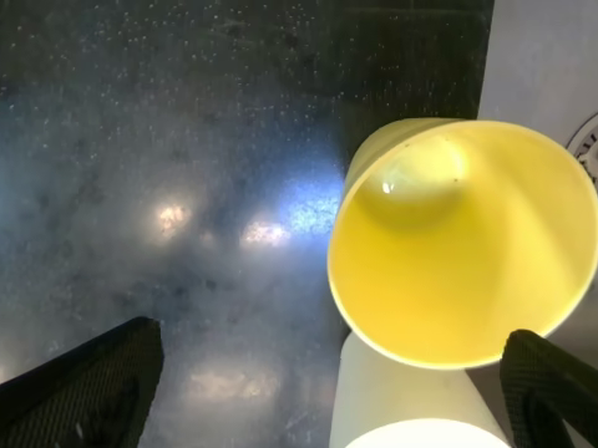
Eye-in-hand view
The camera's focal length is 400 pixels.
**Question:** Pick the nearer of pixel (113,86) and pixel (23,286).
**Answer:** pixel (113,86)

**Question:** Q: distance between pixel (261,256) and pixel (191,209)?
**Answer:** 0.042 m

**Question:** how far pixel (31,219) from pixel (23,286)
**Answer:** 0.040 m

**Question:** 0.3 m: is pixel (64,259) farther than that from the camera? (yes/no)
**Answer:** no

**Question:** Judging from the image, how far is pixel (113,86) from pixel (61,121)?
**Answer:** 0.030 m

**Question:** Depth reading at pixel (61,121)?
**Answer:** 0.186 m

**Question:** How far into the scene is pixel (31,219), counting from the camera?
**Answer:** 0.203 m

